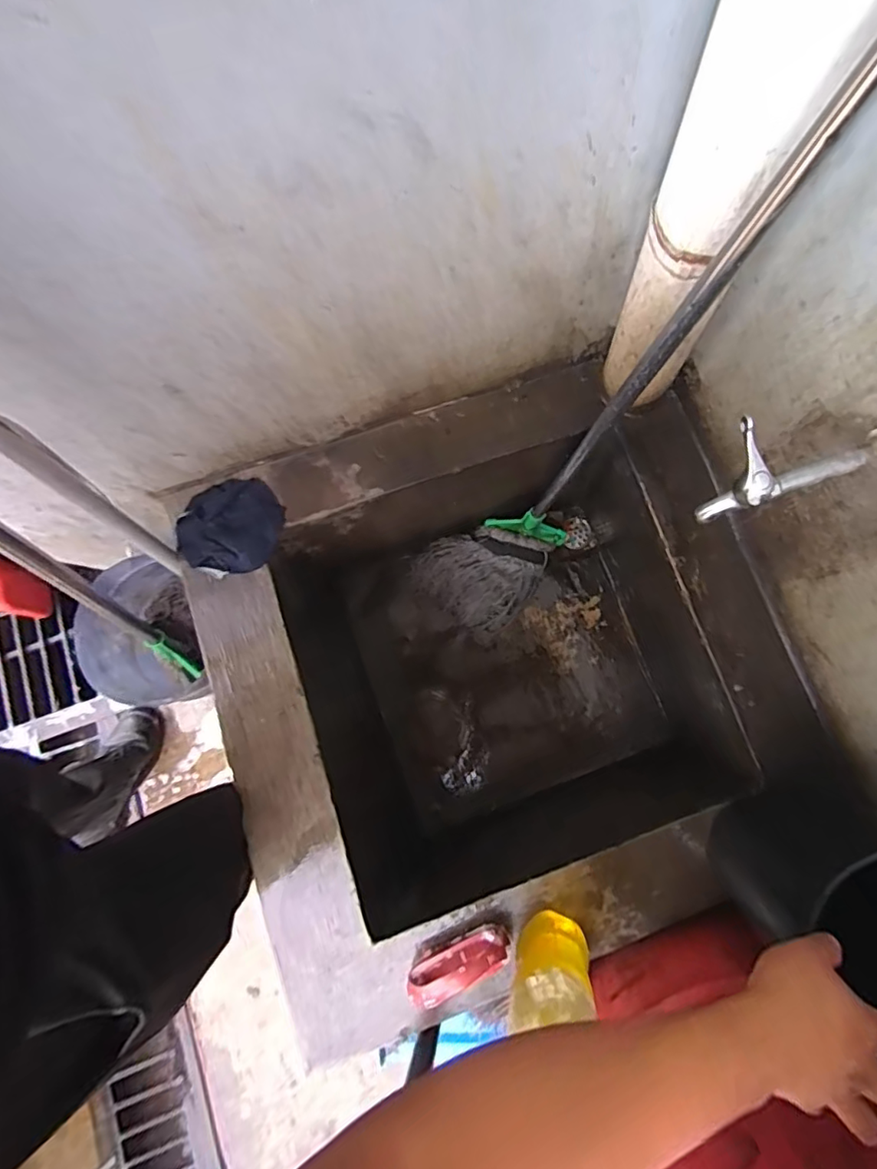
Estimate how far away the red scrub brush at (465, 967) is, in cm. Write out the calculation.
Edges: (407, 993), (509, 936)
Physical size across the line of sight ≈ 14.9 cm
Size in pixels = √((509 − 407)² + (993 − 936)²) = 117 px
Focal length ≈ 550 px
Distance from the camera = focal length × physical size / size in pixels = 550 × 14.9 / 117 = 70.0 cm
